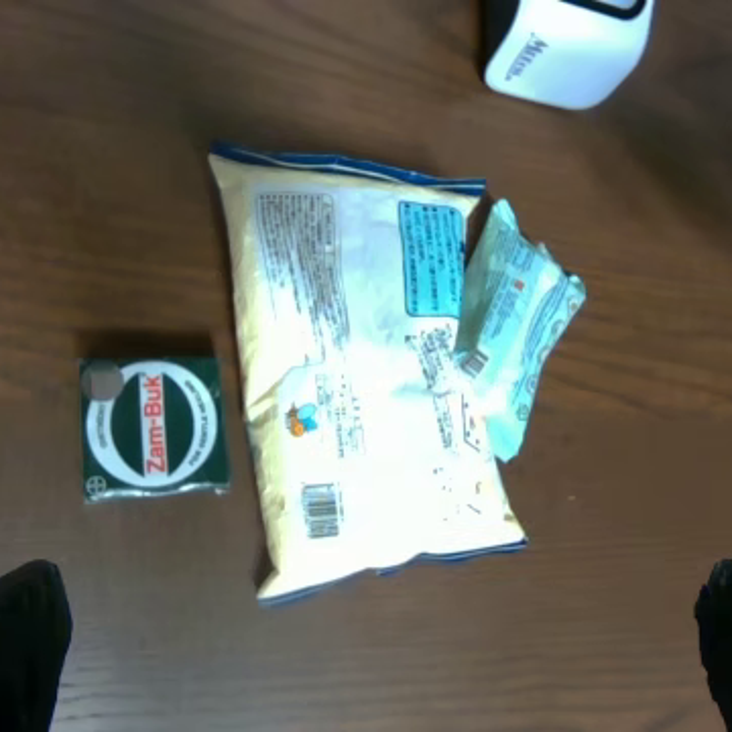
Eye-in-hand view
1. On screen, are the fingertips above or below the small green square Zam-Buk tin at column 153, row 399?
below
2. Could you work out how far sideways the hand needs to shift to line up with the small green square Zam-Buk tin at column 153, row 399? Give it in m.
0.100 m to the left
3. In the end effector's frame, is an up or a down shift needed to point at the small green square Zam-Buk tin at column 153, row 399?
down
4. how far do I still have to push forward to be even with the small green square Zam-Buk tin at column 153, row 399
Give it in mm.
187 mm
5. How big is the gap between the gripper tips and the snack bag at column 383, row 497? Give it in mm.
211 mm
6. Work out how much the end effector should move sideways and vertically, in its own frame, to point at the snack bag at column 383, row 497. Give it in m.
0.003 m to the right / 0.116 m down
